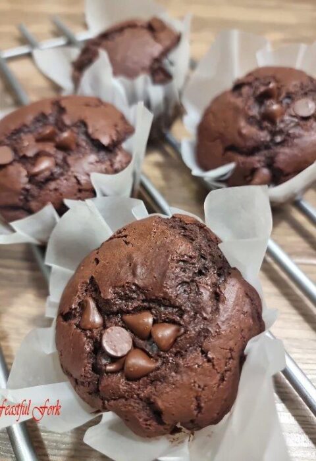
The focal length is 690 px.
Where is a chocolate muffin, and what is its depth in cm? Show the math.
Location: (157, 327)
Opposite edges: (151, 435), (164, 219)
Size in the image = √((164 − 151)² + (435 − 219)²) = 216 px
Actual size ≈ 7.3 cm
Depth = focal length × actual size / size in the image = 690 × 7.3 / 216 = 23.3 cm
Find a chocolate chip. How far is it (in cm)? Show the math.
Location: (138, 364)
Opposite edges: (124, 370), (153, 360)
Size in the image = √((153 − 124)² + (370 − 360)²) = 31 px
Actual size ≈ 1.0 cm
Depth = focal length × actual size / size in the image = 690 × 1.0 / 31 = 22.3 cm
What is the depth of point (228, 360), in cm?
22.9
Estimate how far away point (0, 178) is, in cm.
29.0
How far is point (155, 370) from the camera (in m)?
0.225
